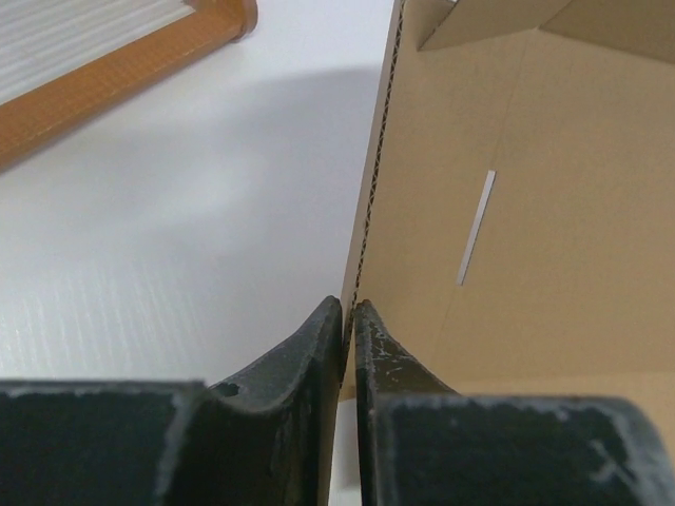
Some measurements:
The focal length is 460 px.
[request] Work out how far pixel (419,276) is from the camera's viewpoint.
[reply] Approximately 20.9 cm.
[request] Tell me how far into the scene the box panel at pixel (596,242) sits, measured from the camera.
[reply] Approximately 22.0 cm.
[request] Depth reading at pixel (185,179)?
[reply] Approximately 25.1 cm.
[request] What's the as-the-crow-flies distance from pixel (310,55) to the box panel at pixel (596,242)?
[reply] Approximately 22.2 cm.
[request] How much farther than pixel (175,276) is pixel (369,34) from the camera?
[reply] Approximately 11.8 cm.
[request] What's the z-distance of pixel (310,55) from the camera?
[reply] Approximately 31.8 cm.
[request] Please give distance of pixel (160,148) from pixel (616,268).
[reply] Approximately 25.0 cm.
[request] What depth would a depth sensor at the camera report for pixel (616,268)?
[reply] Approximately 22.6 cm.
